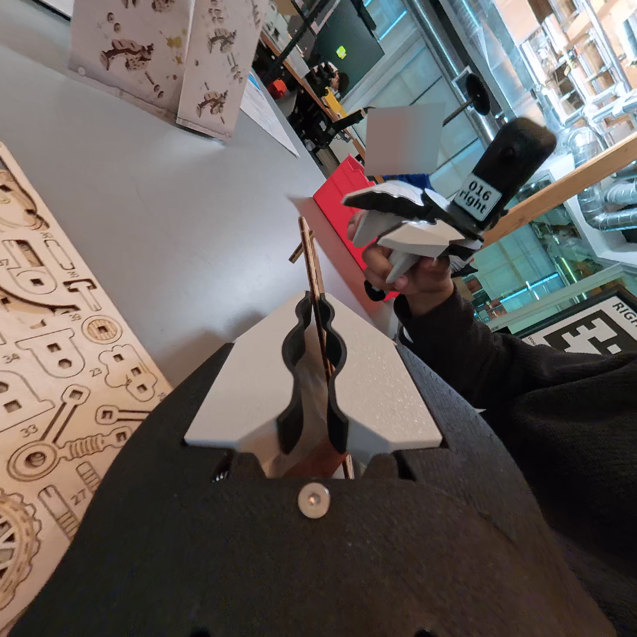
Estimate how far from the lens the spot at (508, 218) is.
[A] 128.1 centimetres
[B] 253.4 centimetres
B
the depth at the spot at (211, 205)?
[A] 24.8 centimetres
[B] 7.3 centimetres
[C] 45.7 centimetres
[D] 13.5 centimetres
A
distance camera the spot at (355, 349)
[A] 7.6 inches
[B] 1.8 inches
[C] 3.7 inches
C
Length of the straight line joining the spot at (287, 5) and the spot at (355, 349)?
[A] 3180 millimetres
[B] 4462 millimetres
A
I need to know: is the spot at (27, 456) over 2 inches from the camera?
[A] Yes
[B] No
A
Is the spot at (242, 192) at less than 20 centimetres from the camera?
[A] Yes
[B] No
B
